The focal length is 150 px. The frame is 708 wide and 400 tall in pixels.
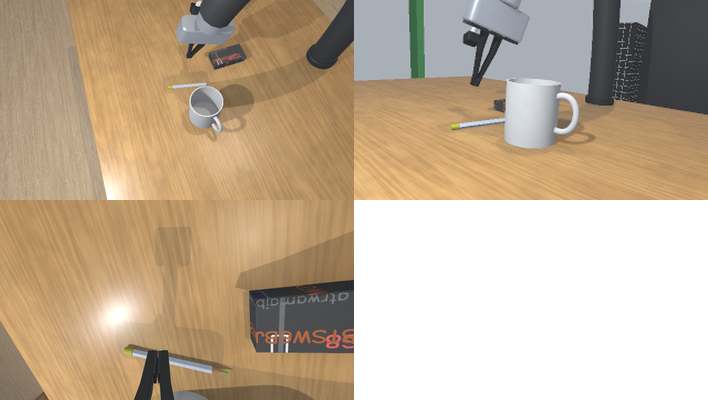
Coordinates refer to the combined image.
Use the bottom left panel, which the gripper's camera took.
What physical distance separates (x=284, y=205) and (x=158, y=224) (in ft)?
0.349

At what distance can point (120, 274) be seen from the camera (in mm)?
171

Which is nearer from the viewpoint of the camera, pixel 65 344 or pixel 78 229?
pixel 78 229

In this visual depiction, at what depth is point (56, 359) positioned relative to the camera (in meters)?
0.258

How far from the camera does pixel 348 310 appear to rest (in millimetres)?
116

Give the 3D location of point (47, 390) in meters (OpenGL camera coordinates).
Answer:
(-0.281, -0.194, -0.304)

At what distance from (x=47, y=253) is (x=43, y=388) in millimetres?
310

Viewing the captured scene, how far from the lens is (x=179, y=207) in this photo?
13.4cm

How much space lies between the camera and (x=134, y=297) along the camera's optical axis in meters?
0.178

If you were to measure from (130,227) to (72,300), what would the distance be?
137 millimetres

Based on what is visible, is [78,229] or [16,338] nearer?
[78,229]

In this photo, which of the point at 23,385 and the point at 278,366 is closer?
the point at 278,366

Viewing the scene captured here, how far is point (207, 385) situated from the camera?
0.667ft

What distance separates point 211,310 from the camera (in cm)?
16.3

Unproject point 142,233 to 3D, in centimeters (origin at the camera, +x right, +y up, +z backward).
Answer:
(-3.7, 7.0, -14.9)

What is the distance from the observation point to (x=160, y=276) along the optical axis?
162 mm

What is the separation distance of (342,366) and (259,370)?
2.94 inches
